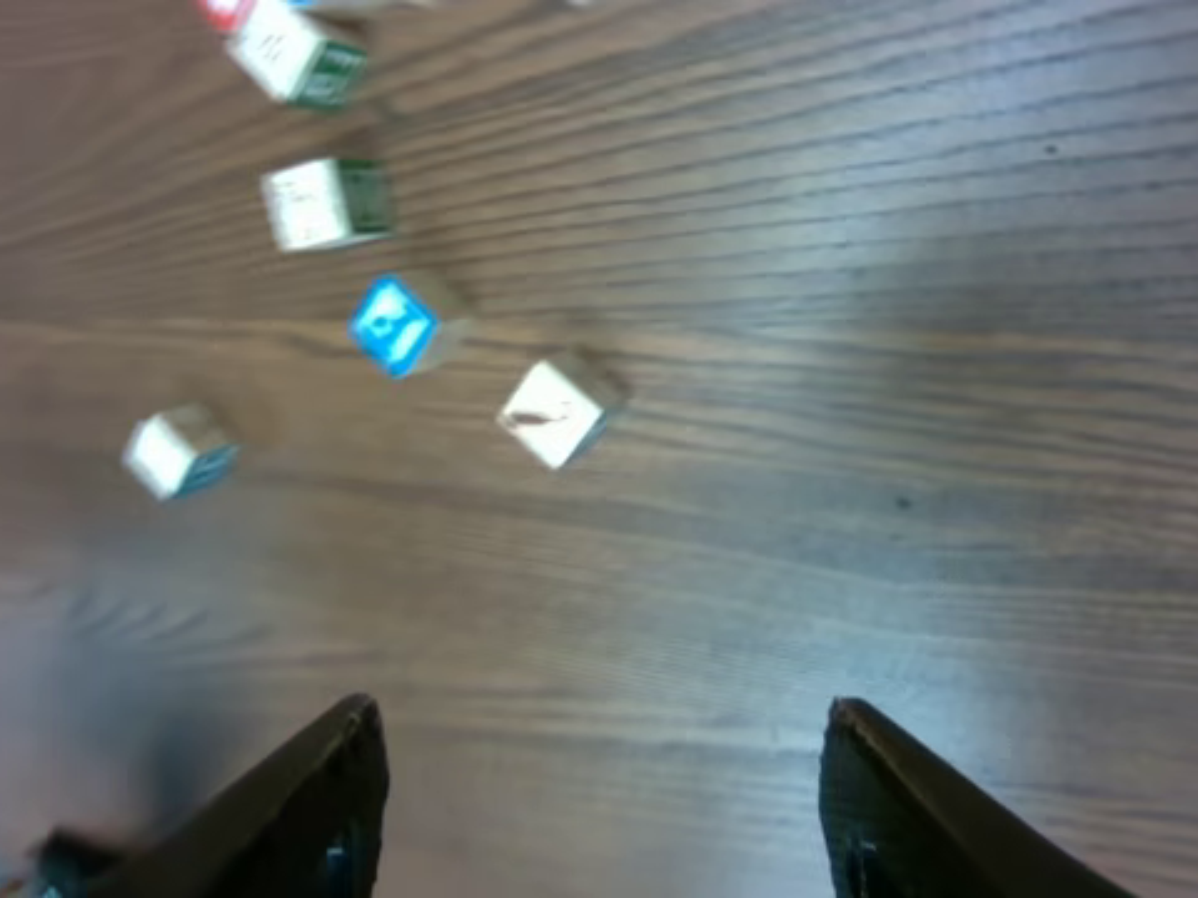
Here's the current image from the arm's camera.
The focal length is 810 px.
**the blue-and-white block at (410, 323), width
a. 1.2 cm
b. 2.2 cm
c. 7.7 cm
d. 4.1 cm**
d

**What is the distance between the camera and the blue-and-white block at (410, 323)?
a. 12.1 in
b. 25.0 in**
a

